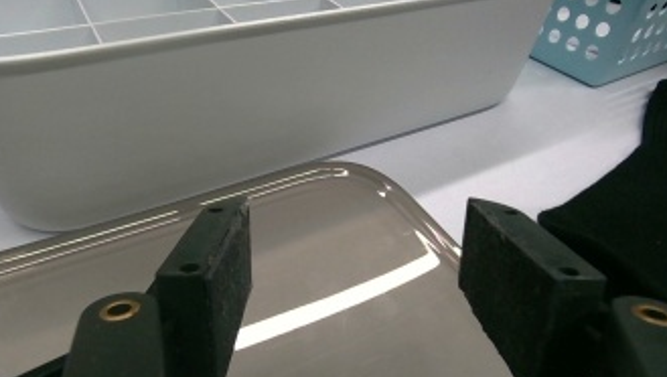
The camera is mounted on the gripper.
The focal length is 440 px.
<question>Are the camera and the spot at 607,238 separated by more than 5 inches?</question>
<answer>Yes.</answer>
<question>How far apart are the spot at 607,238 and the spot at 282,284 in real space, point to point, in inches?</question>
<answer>5.7</answer>
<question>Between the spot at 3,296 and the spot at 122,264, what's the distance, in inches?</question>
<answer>1.6</answer>
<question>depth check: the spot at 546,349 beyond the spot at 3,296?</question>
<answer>No.</answer>
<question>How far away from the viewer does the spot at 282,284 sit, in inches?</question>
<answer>6.6</answer>
